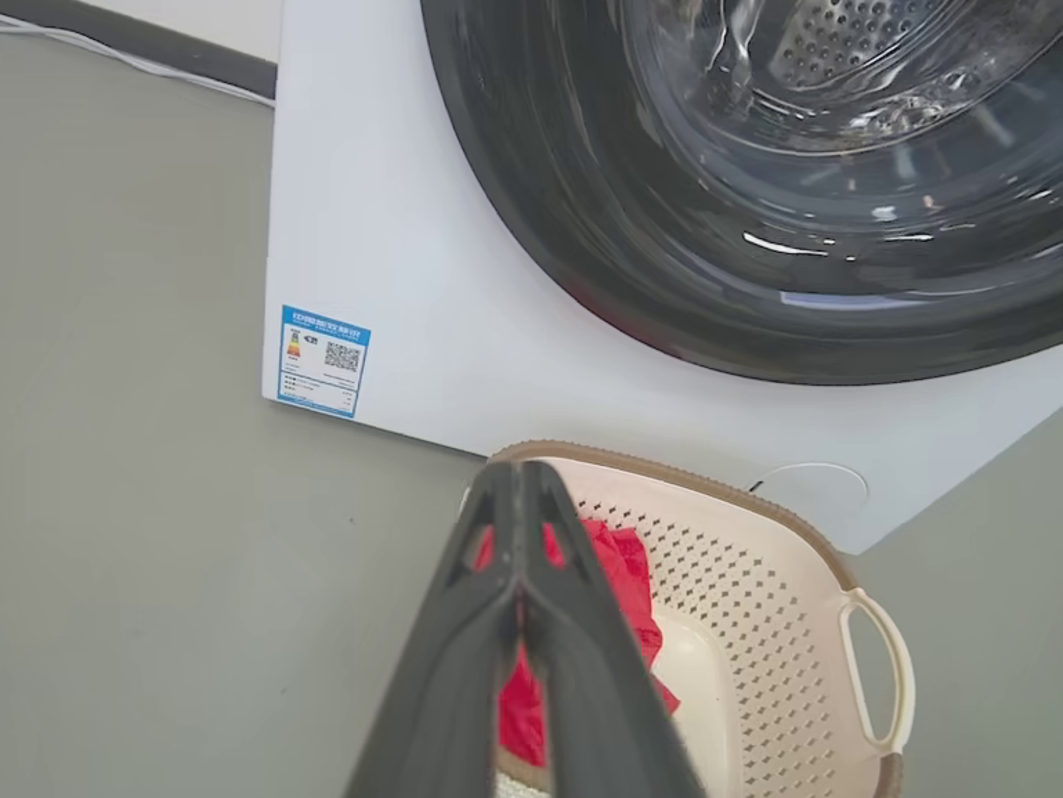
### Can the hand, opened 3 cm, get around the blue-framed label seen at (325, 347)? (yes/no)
No

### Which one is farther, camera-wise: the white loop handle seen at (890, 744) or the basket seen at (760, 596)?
The basket

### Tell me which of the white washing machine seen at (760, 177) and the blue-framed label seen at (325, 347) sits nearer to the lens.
The white washing machine

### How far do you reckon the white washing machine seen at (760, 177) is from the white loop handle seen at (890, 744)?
36.1 cm

